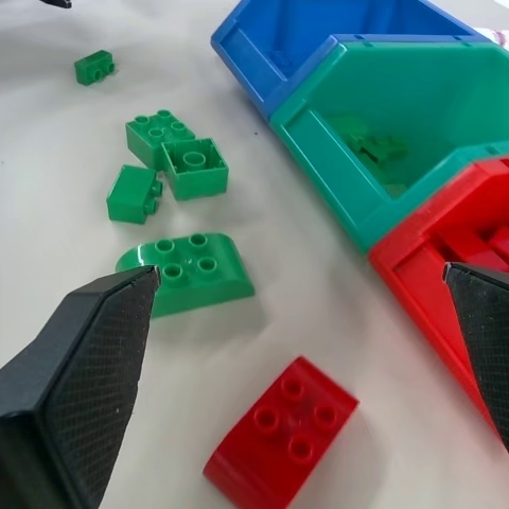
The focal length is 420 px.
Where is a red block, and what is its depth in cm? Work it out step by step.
Location: (281, 432)
Edges: (246, 413), (315, 467)
Apparent size = √((315 - 246)² + (467 - 413)²) = 88 px
Real size ≈ 3.0 cm
Distance = focal length × real size / apparent size = 420 × 3.0 / 88 = 14.3 cm
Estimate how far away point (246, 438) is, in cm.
14.6
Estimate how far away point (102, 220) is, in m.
0.231
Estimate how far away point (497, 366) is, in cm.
8.0
